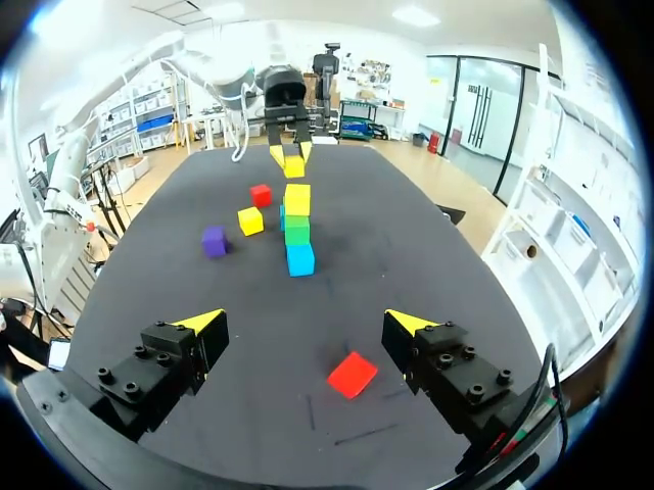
### Want the purple cube near (215, 240) farther from the image centre? Push it from which side, right or left?
Right.

### Which way should the gripper drift, left or right, to bump into the purple cube near (215, 240)?
Left.

